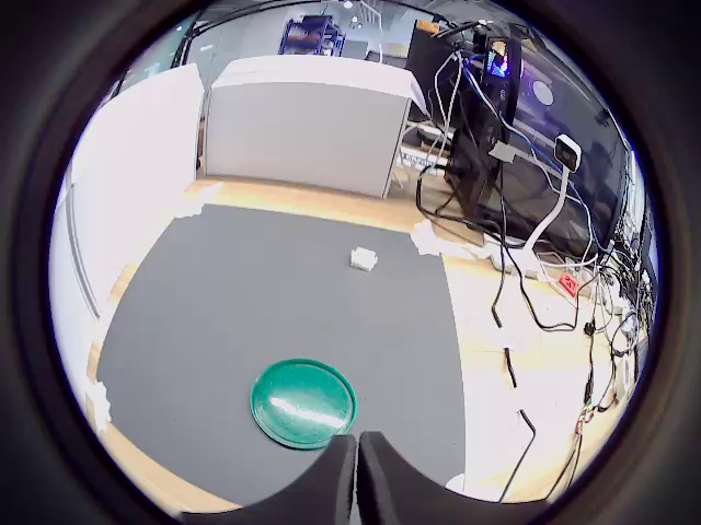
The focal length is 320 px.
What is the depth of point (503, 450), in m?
0.202
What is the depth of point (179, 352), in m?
0.233
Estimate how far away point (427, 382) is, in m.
0.261
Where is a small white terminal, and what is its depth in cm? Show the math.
Location: (362, 259)
Edges: (349, 255), (377, 262)
Size in the image = √((377 - 349)² + (262 - 255)²) = 29 px
Real size ≈ 3.3 cm
Distance from the camera = focal length · real size / size in the image = 320 · 3.3 / 29 = 36.4 cm
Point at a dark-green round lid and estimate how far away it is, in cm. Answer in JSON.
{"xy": [303, 404], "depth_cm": 22.5}
